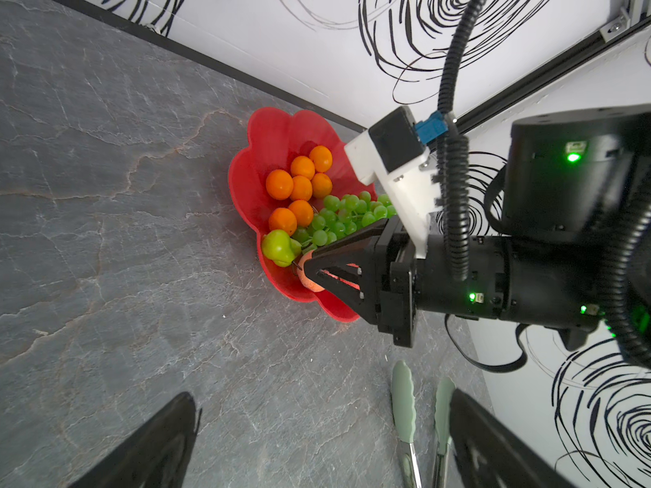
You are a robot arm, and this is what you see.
- Along the approach axis only, how far from the fingertips to the fruit bowl @ (274, 139), in centimeters?
- 28.7 centimeters
- Does the end effector need a leftward or rightward shift to align with the fruit bowl @ (274, 139)?
- Left
